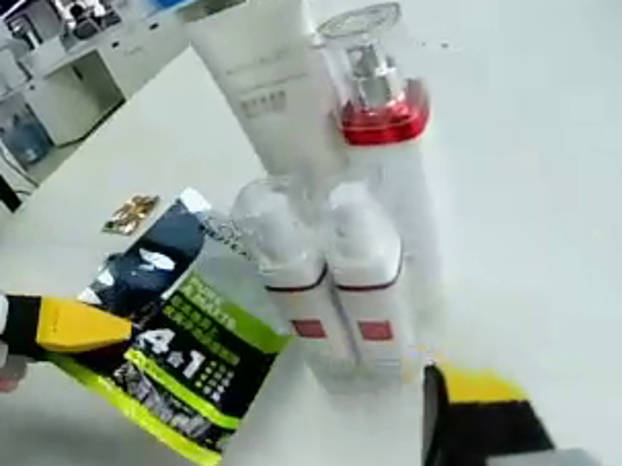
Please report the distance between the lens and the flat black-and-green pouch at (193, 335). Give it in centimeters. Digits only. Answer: 21.2
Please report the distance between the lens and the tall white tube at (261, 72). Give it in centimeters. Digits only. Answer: 18.4
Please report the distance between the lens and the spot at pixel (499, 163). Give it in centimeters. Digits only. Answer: 32.0
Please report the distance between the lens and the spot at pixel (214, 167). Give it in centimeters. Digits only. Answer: 48.1
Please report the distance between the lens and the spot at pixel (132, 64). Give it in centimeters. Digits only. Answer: 266.3
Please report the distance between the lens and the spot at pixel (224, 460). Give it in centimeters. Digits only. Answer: 21.3
